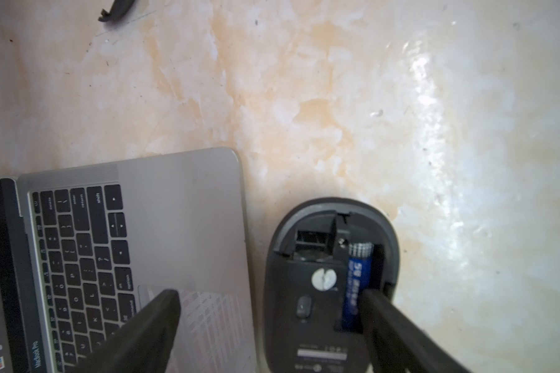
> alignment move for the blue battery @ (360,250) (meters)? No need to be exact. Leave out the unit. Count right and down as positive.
+0.04, -0.02
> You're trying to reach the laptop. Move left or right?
left
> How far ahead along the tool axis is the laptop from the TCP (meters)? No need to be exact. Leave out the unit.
0.07
